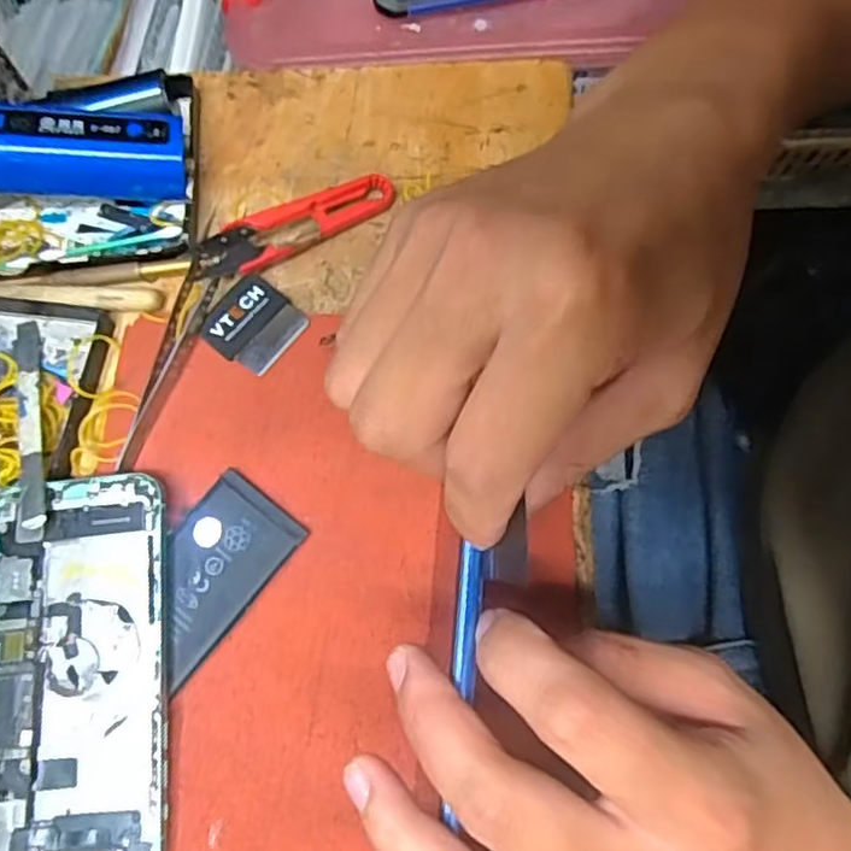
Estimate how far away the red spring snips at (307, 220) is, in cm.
35.2
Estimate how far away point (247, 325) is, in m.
0.338
